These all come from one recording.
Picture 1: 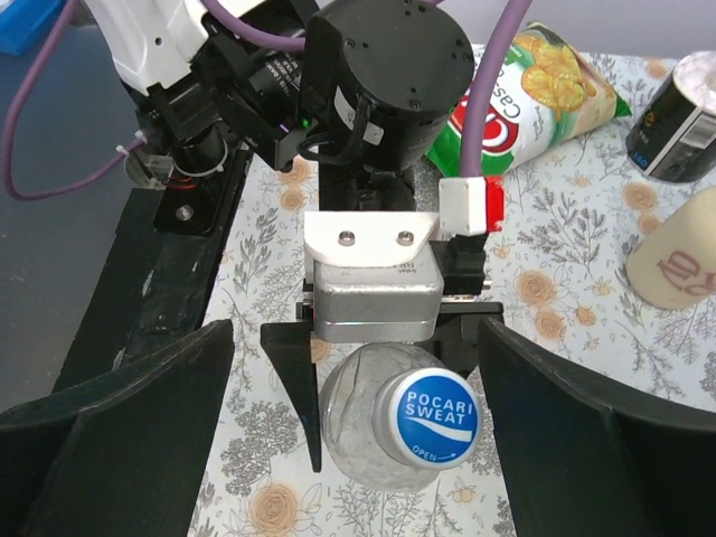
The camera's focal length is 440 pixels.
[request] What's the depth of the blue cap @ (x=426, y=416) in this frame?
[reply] 12.7 centimetres, roughly.
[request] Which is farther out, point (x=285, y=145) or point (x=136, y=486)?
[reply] Point (x=285, y=145) is more distant.
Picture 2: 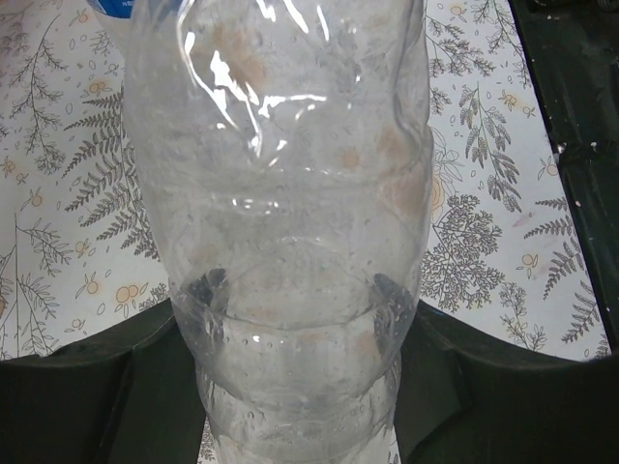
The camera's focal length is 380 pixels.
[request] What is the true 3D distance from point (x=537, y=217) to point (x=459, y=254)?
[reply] Just about 6.4 centimetres.
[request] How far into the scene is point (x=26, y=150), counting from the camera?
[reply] Estimated at 30.7 centimetres.
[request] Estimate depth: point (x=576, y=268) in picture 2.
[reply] It's roughly 25.7 centimetres from the lens.
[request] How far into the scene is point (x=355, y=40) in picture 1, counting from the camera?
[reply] About 17.5 centimetres.
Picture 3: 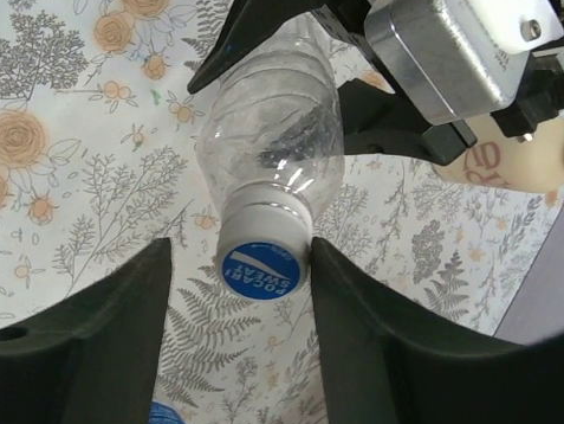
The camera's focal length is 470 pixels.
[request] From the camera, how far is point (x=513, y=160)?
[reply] It's roughly 43.9 centimetres from the lens.
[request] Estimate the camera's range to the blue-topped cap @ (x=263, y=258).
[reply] Roughly 13.7 centimetres.
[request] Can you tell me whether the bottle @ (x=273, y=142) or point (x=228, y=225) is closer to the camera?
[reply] It looks like point (x=228, y=225) is nearer.
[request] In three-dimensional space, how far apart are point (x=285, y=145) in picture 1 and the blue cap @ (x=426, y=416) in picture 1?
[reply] Just about 17.9 centimetres.
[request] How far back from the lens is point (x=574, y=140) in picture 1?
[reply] Looks like 54.2 centimetres.
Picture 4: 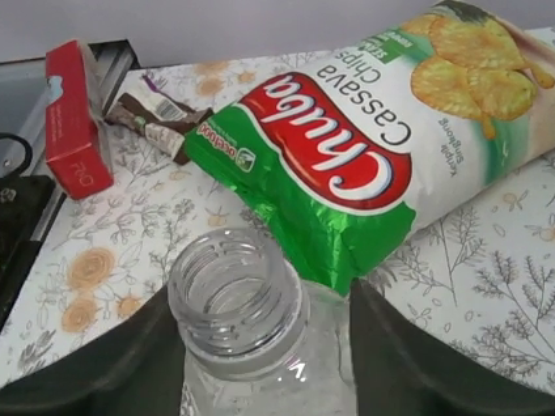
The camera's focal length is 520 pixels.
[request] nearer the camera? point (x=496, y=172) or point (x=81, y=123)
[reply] Closer: point (x=496, y=172)
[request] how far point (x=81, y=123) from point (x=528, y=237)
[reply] It's about 36.2 centimetres.
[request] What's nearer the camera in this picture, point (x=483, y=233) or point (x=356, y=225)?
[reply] Point (x=356, y=225) is the nearer one.
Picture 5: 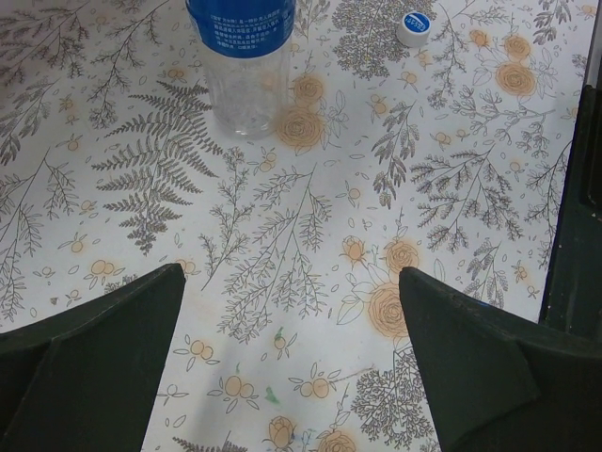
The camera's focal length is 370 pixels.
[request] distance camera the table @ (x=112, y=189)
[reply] About 29.3 centimetres.
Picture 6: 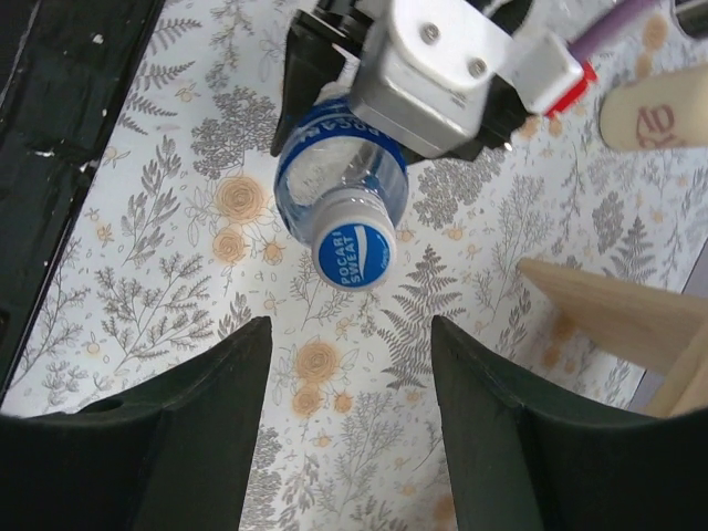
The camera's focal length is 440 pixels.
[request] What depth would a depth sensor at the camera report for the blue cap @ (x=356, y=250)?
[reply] Depth: 15.0 centimetres.
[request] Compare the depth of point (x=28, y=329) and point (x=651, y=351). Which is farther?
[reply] Point (x=651, y=351) is the farther one.
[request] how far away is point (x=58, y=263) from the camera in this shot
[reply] I'd say 33.8 centimetres.
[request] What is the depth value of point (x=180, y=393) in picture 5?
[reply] The depth is 25.1 centimetres.
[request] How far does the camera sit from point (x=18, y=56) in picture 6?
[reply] 30.3 centimetres from the camera.
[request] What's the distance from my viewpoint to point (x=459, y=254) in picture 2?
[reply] It's about 26.4 centimetres away.
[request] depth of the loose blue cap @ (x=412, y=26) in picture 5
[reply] Close to 34.6 centimetres.
